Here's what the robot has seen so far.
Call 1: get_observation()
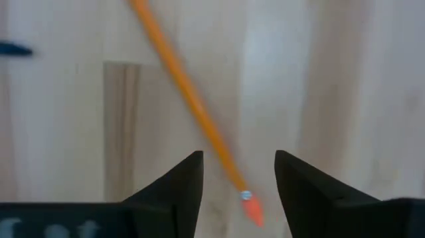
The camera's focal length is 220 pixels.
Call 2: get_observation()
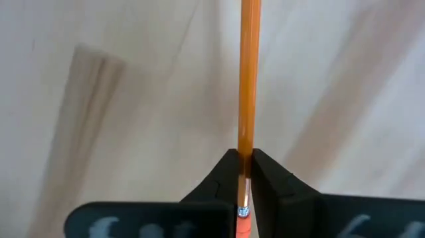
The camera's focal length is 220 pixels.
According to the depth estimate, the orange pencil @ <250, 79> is 8.6 cm from the camera.
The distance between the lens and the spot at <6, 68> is 9.4 cm.
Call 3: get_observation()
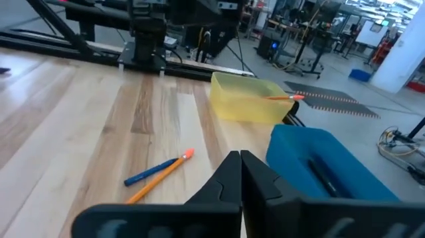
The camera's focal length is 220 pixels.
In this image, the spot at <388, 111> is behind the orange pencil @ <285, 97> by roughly 338.3 cm.
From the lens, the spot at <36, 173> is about 25.7 cm away.
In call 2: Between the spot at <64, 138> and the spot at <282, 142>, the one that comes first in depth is the spot at <64, 138>.
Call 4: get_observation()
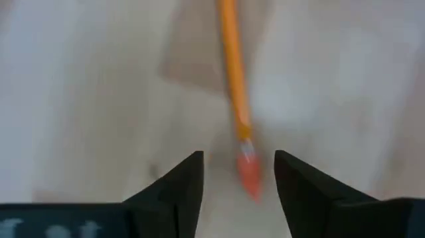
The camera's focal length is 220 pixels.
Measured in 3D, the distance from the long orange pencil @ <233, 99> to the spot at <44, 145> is 9.4 cm.
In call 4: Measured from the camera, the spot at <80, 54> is 9.9 cm away.
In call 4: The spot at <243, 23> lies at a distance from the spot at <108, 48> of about 6.4 cm.
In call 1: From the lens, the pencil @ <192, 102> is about 13.4 cm away.
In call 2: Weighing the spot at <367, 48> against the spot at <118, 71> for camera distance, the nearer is the spot at <118, 71>.
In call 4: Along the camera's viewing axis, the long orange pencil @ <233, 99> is 10.5 cm out.
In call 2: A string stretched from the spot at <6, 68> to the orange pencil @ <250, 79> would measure 10.7 cm.
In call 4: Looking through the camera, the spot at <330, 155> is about 11.1 cm away.
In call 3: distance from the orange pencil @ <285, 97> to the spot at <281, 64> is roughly 448.7 cm
